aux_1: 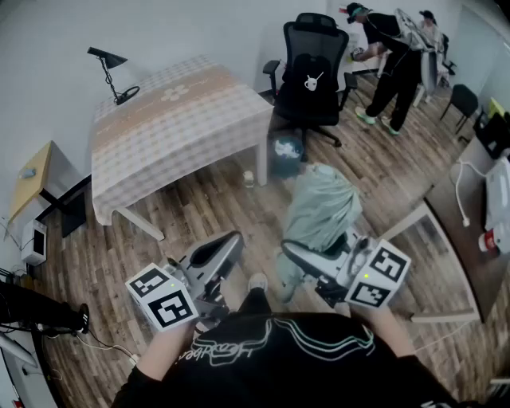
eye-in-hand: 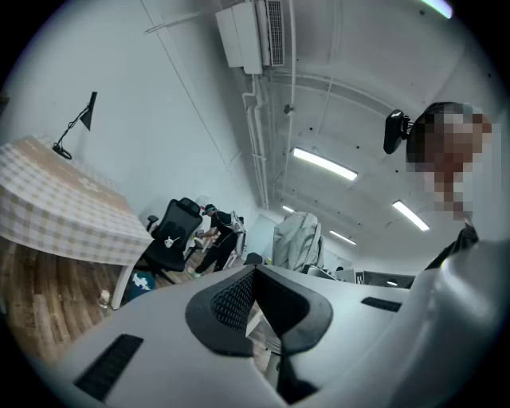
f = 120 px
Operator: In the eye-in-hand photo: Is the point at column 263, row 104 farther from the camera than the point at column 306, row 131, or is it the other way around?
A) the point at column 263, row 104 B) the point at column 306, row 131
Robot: B)
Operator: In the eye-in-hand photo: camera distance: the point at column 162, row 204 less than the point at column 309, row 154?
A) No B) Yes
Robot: B)
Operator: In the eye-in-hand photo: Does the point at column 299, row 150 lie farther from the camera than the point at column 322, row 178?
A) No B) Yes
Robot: A)
